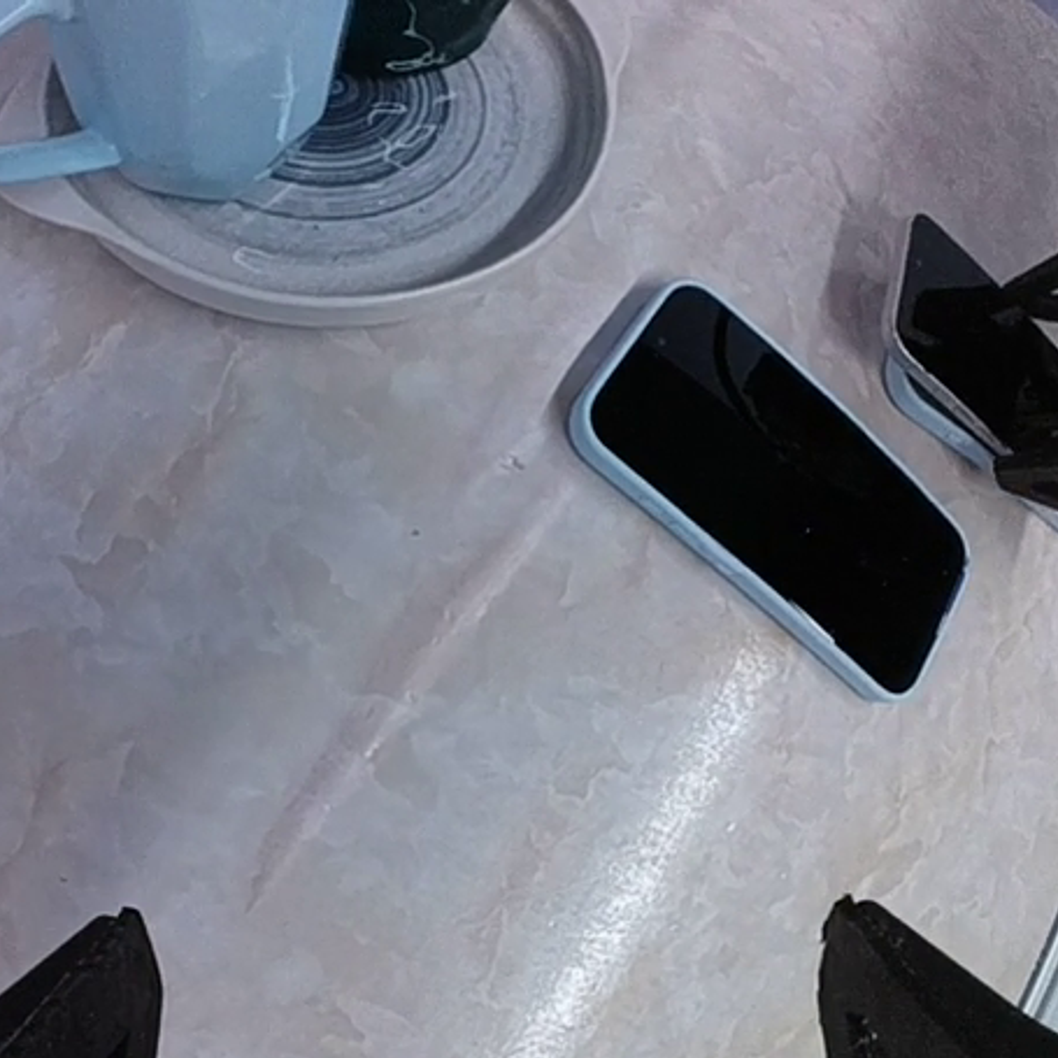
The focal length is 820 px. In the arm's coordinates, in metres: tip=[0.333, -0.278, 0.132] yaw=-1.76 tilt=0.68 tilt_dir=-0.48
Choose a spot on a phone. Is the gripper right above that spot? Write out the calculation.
Phone: at (701, 419)
Going straight down, the gripper lands at: (379, 833)
Error right in the picture ≈ 0.097 m
Error up in the picture ≈ 0.118 m
Picture right, in the arm's axes = (cos(yaw), sin(yaw)) = (cos(-1.76), sin(-1.76)) = (-0.188, -0.982)
Picture up, in the arm's axes = (-sin(yaw), cos(yaw)) = (0.982, -0.188)
Move = error right × picture right + error up × picture up = 0.097 × (-0.188, -0.982) + 0.118 × (0.982, -0.188) = (0.098, -0.117) m
Target = tip + move = (0.333, -0.278) + (0.098, -0.117) = (0.431, -0.395) m
Distance to move = √(0.098² + (-0.117)²) = 0.153 m
Lined up (within 0.02 m)? 0.153 ≥ 0.02, so no
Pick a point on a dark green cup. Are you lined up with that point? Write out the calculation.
Dark green cup: at (396, 36)
Going straight down, the gripper lands at: (379, 833)
Error right in the picture ≈ -0.002 m
Error up in the picture ≈ 0.231 m
Picture right, in the arm's axes = (cos(yaw), sin(yaw)) = (cos(-1.76), sin(-1.76)) = (-0.188, -0.982)
Picture up, in the arm's axes = (-sin(yaw), cos(yaw)) = (0.982, -0.188)
Move = error right × picture right + error up × picture up = -0.002 × (-0.188, -0.982) + 0.231 × (0.982, -0.188) = (0.227, -0.041) m
Target = tip + move = (0.333, -0.278) + (0.227, -0.041) = (0.560, -0.319) m
Distance to move = √(0.227² + (-0.041)²) = 0.231 m
Lined up (within 0.02 m)? 0.231 ≥ 0.02, so no
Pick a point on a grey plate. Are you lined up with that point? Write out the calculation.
Grey plate: at (429, 180)
Going straight down, the gripper lands at: (379, 833)
Error right in the picture ≈ 0.013 m
Error up in the picture ≈ 0.194 m
Picture right, in the arm's axes = (cos(yaw), sin(yaw)) = (cos(-1.76), sin(-1.76)) = (-0.188, -0.982)
Picture up, in the arm's axes = (-sin(yaw), cos(yaw)) = (0.982, -0.188)
Move = error right × picture right + error up × picture up = 0.013 × (-0.188, -0.982) + 0.194 × (0.982, -0.188) = (0.188, -0.049) m
Target = tip + move = (0.333, -0.278) + (0.188, -0.049) = (0.521, -0.327) m
Distance to move = √(0.188² + (-0.049)²) = 0.194 m
Lined up (within 0.02 m)? 0.194 ≥ 0.02, so no
